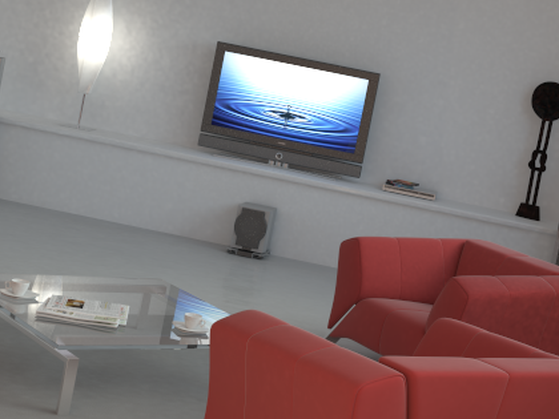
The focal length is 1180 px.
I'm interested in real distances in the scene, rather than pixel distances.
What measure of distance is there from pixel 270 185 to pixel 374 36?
1.54 metres

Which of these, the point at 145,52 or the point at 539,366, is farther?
the point at 145,52

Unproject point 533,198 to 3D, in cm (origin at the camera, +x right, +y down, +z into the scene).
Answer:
(205, -8, 942)

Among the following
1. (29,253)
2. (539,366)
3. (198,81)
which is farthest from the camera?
(198,81)

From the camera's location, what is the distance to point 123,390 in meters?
5.32

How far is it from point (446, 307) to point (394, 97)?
4310 mm

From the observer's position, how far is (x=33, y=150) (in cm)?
971

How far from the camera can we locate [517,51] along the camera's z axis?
9544 millimetres

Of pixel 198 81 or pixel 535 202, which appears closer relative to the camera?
pixel 535 202

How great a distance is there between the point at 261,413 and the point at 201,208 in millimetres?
5686

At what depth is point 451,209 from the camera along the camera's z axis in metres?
9.12

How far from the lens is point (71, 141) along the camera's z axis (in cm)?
965

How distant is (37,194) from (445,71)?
342 cm

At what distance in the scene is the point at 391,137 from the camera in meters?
9.80

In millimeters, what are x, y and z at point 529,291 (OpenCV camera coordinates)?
(1232, 413, 5786)

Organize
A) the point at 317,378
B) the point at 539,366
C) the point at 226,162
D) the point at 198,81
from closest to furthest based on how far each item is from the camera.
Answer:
the point at 317,378 < the point at 539,366 < the point at 226,162 < the point at 198,81

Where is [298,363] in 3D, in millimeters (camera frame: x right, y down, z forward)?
(63, 471, 3676)

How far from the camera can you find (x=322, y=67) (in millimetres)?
9596

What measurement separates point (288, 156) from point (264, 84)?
2.03 feet

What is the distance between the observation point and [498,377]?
3665 millimetres

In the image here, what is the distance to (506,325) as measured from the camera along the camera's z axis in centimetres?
578

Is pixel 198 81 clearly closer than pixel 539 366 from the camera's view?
No

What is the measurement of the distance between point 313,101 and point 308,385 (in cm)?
618
